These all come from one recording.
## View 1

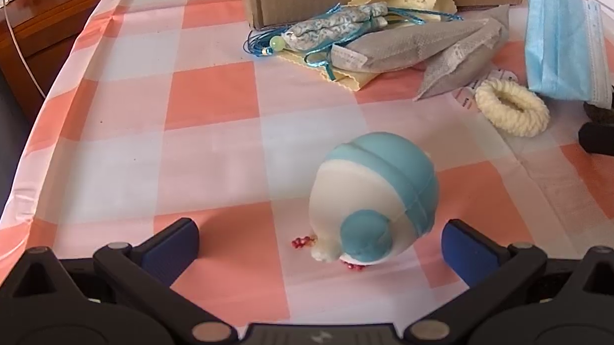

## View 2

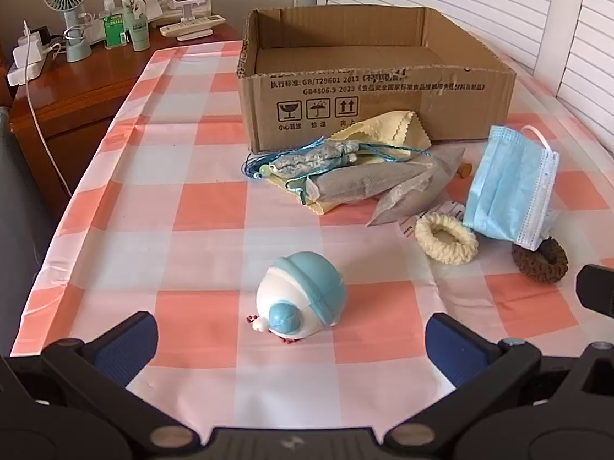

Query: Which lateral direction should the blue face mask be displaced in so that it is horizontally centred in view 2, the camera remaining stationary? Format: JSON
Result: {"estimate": "left"}
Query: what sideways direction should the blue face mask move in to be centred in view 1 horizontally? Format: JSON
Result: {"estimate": "left"}
